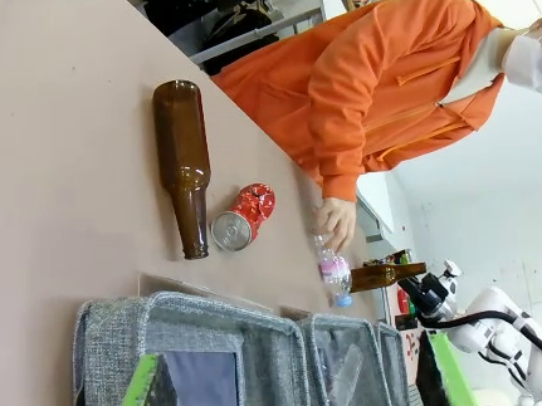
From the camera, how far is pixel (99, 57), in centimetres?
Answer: 43
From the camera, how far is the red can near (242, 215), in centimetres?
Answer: 54
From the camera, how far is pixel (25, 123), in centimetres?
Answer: 33
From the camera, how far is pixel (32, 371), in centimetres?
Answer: 28
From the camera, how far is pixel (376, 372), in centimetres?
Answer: 77
